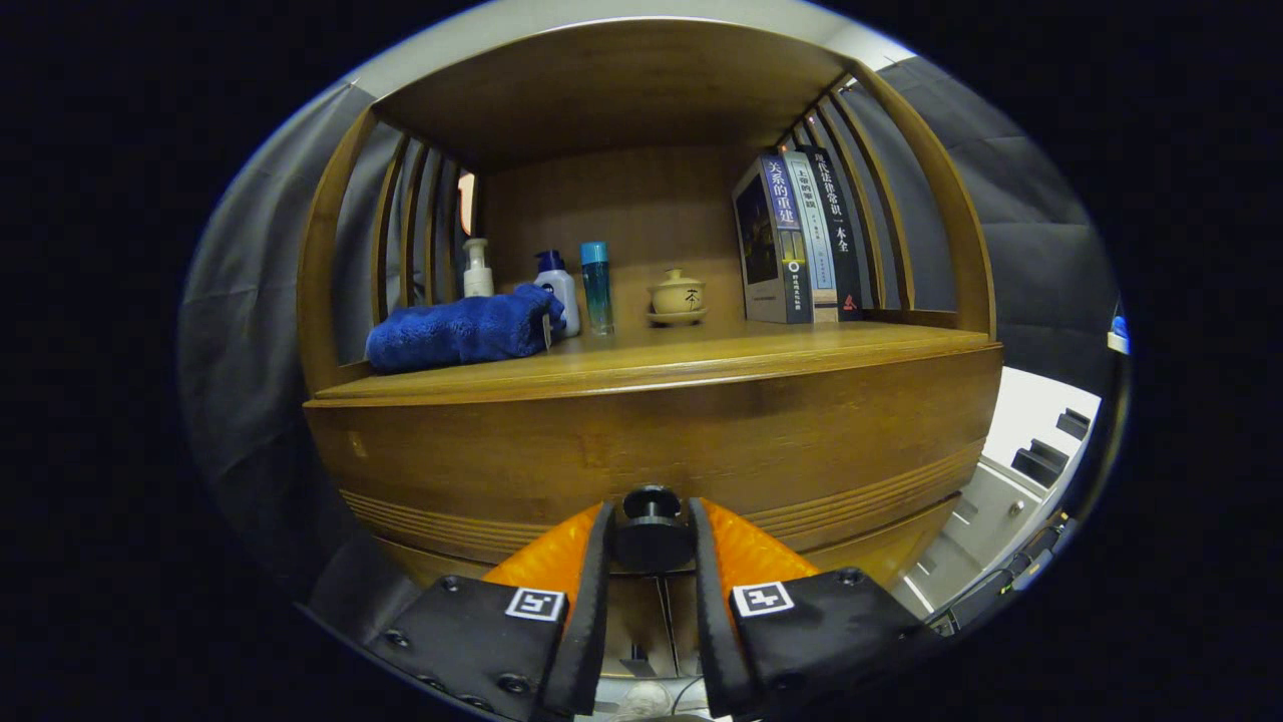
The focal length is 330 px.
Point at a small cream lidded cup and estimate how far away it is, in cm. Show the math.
Location: (677, 295)
Edges: (651, 297), (703, 297)
Size in the image = 703 - 651 = 52 px
True size ≈ 7.1 cm
Depth = focal length * true size / size in the image = 330 * 7.1 / 52 = 45.1 cm
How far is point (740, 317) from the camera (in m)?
0.517
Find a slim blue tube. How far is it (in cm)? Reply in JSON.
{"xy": [595, 285], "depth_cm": 43.4}
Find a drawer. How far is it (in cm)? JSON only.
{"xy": [561, 461], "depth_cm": 16.3}
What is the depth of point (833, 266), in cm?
32.6
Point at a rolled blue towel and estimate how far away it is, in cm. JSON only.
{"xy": [456, 331], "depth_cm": 22.9}
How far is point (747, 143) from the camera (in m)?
0.437
